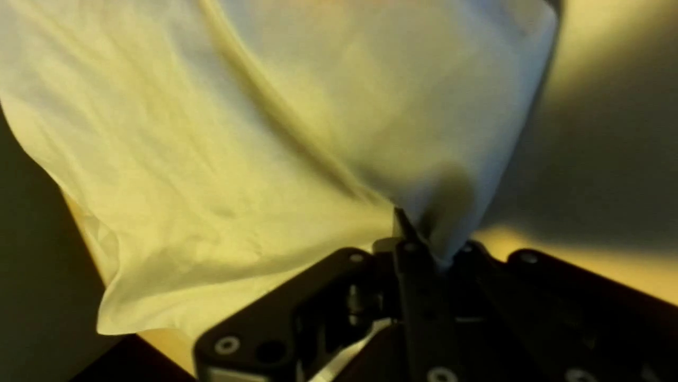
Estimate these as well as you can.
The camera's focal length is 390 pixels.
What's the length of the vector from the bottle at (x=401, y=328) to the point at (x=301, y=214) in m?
I can't find the bottle in this picture.
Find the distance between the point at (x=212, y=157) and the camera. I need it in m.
The point at (x=212, y=157) has a depth from the camera of 0.198 metres.
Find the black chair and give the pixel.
I can't see the black chair here.
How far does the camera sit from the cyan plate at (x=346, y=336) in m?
I can't spot any cyan plate.
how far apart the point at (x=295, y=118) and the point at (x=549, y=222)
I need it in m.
Measured in 3D, the distance from the point at (x=295, y=118) to the point at (x=549, y=222) is 0.107 metres.
